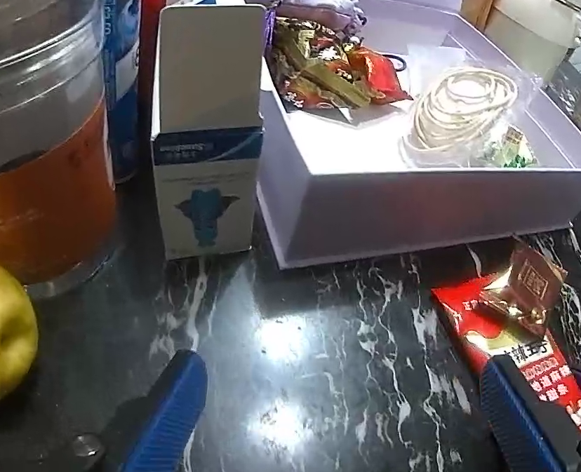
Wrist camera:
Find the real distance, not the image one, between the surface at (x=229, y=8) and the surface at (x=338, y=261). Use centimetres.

13.3 cm

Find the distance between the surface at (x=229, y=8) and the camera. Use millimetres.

106 mm

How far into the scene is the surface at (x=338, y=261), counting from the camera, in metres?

0.208 m

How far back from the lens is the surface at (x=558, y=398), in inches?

6.4 in

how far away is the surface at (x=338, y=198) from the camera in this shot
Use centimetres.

17.0 cm

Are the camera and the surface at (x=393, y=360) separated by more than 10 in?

no

